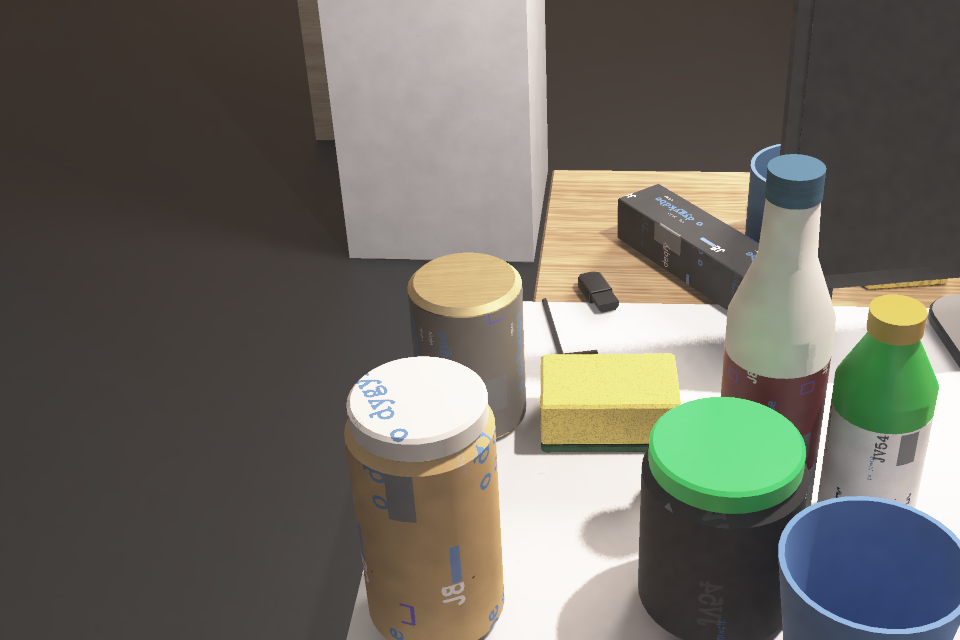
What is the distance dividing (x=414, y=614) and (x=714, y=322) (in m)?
0.379

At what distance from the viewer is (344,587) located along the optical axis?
1644 millimetres

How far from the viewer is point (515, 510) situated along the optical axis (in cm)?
78.7

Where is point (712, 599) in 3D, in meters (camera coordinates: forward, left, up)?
(0.661, -0.123, -0.147)

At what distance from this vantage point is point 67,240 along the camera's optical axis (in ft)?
7.995

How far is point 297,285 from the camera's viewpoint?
7.419ft

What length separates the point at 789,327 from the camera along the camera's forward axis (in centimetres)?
68.1

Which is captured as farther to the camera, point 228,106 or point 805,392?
point 228,106

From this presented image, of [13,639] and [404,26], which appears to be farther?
[404,26]

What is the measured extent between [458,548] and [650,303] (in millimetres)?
378

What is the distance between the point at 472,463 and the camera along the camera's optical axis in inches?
24.63

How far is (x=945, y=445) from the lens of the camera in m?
0.817

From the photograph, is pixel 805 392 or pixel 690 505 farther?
pixel 805 392

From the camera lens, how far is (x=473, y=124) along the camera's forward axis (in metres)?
2.139

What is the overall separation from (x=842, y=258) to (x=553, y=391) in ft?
0.674

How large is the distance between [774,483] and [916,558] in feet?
0.260

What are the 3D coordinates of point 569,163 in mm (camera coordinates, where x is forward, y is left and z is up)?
(2601, -186, 325)
